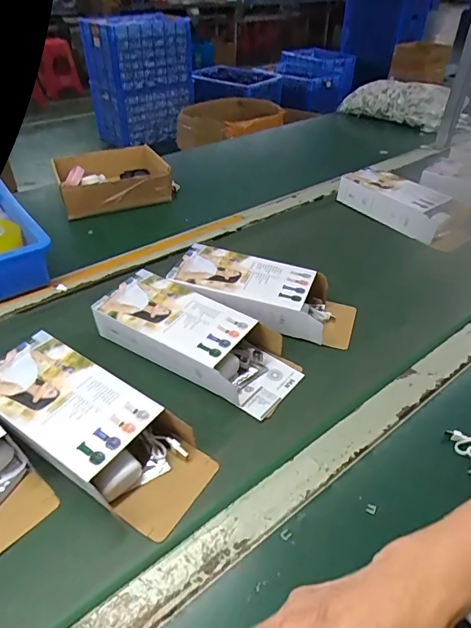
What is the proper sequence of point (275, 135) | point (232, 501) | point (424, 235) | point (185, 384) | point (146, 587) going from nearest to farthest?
1. point (146, 587)
2. point (232, 501)
3. point (185, 384)
4. point (424, 235)
5. point (275, 135)

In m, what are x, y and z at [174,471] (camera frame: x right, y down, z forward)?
(-0.061, 0.156, 0.437)

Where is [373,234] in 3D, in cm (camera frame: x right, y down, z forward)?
(26.0, -15.0, 83.4)

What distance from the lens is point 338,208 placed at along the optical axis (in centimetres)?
88.7

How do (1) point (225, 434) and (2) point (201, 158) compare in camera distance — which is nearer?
(1) point (225, 434)

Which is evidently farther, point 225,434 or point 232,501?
point 225,434

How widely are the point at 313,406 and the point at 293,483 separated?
104 millimetres

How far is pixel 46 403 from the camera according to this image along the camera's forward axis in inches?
17.19

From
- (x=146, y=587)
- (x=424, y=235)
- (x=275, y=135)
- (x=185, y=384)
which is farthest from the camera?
(x=275, y=135)

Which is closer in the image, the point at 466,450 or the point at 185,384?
the point at 466,450

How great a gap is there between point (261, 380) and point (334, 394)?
8.7cm

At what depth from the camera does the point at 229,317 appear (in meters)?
0.535

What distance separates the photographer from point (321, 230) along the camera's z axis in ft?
2.822

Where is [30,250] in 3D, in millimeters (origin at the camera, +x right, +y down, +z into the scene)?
(-284, -88, 611)

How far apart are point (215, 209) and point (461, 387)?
802 millimetres

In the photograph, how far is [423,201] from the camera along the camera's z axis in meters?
0.784

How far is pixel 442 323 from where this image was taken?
87.6 cm

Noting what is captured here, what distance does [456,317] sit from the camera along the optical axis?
86.5 centimetres

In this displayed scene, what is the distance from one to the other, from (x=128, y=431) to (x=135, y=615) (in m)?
0.145

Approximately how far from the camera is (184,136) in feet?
7.915

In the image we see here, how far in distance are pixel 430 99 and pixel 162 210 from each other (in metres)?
0.839

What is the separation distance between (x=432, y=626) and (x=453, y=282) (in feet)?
2.258

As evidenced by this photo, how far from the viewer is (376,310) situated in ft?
3.015
